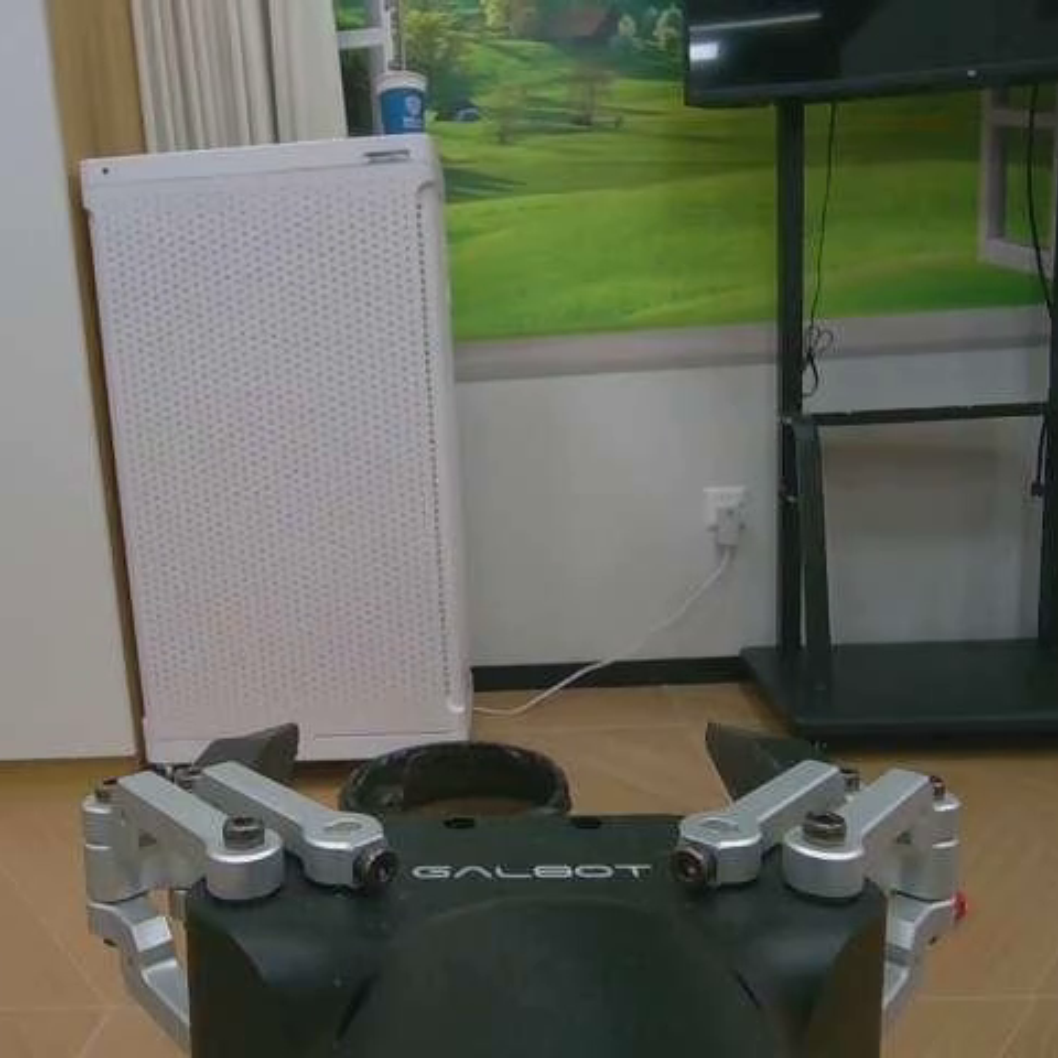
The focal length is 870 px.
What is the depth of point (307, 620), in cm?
144.3
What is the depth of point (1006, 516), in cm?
182.6
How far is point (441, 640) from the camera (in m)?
1.44
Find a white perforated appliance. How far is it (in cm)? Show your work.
Pixel: (272, 276)
Endpoints: (118, 467), (455, 440)
Size in the image = sqrt((455 - 118)^2 + (467 - 440)^2) = 338 px
True size: about 55.4 cm
Distance from the camera = focal length * true size / size in the image = 870 * 55.4 / 338 = 142.6 cm
